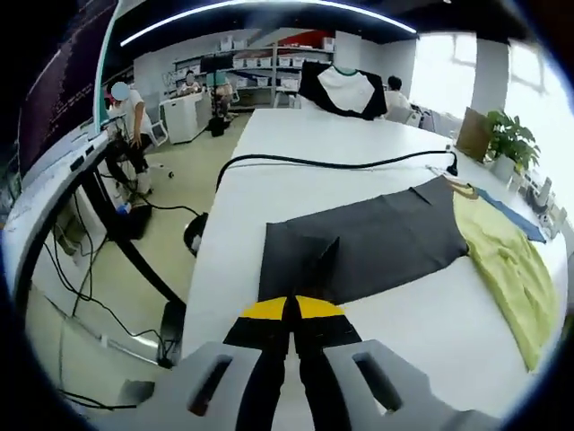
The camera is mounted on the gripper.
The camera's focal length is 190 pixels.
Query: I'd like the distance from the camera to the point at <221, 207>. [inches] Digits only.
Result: 8.4
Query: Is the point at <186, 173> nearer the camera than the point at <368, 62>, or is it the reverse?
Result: point at <186, 173>
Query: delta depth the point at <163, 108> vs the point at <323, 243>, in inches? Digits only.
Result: 75.5
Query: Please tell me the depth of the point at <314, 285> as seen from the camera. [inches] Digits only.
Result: 5.7
